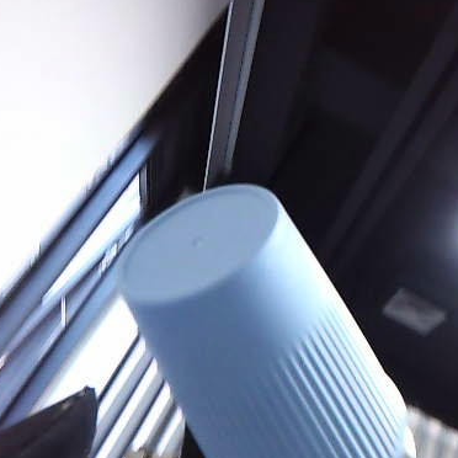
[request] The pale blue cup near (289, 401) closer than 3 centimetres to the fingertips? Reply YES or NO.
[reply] NO.
